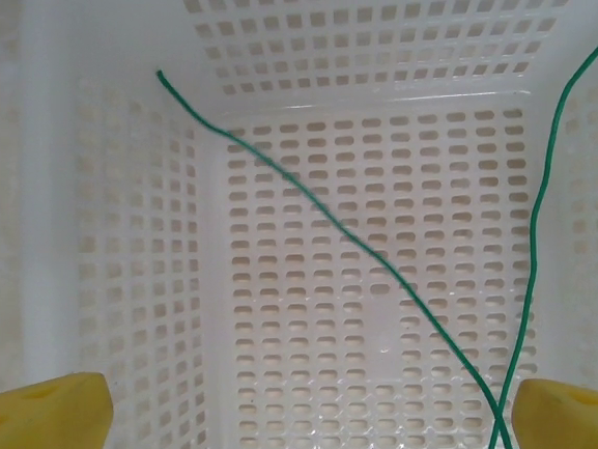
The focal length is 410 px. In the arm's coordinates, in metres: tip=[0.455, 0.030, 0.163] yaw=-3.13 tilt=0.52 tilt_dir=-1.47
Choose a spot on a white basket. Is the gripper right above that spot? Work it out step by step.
White basket: pixel (268, 363)
Going straight down, the gripper lands at: (323, 323)
Offset right in the image ≈ -0.031 m
Offset up in the image ≈ -0.024 m
Image right, in the arm's axes = (cos(yaw), sin(yaw)) = (cos(-3.13), sin(-3.13)) = (-1.000, -0.012)
Image up, in the arm's axes = (-sin(yaw), cos(yaw)) = (0.012, -1.000)
Move = offset right * image right + offset up * image up = -0.031 * (-1.000, -0.012) + (-0.024) * (0.012, -1.000) = (0.031, 0.024) m
Target = tip + move = (0.455, 0.030) + (0.031, 0.024) = (0.486, 0.054) m
Distance to move = sqrt(0.031^2 + 0.024^2) = 0.039 m
Lined up (within 0.02 m)? 0.039 >= 0.02, so no
